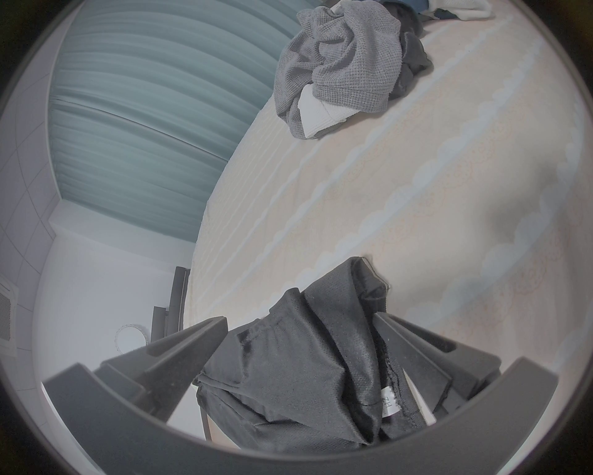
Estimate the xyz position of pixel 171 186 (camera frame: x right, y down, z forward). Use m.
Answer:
(-1.406, -0.570, 1.482)

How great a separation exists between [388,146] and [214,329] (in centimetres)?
19.4

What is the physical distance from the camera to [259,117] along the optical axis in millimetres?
750

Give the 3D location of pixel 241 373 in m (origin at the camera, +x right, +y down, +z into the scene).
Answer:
(-0.084, 0.210, 0.194)

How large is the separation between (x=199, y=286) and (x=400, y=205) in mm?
766

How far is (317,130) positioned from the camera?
0.616 feet

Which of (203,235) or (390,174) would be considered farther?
(203,235)

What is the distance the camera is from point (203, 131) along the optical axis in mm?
1134

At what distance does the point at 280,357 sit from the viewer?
0.148 m

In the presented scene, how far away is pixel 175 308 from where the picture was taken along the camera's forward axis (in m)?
1.706

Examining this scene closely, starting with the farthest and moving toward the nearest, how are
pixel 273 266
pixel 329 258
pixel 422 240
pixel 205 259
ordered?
pixel 205 259 > pixel 273 266 > pixel 329 258 > pixel 422 240

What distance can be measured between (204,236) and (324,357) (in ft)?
3.158

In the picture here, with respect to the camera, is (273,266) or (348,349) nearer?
(348,349)

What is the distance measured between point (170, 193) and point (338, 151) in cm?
208.3

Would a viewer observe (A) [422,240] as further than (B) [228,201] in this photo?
No

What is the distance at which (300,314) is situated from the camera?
14.2 centimetres

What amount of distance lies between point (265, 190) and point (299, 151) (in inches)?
4.08

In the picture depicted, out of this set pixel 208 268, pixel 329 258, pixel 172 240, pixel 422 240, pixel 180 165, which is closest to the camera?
pixel 422 240

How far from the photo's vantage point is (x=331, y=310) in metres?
0.119

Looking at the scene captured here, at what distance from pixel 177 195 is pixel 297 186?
6.585 feet

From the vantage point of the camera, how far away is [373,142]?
5.43 inches

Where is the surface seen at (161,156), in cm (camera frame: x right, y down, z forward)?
(-132.4, -80.0, 118.4)

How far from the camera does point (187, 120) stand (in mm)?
1011
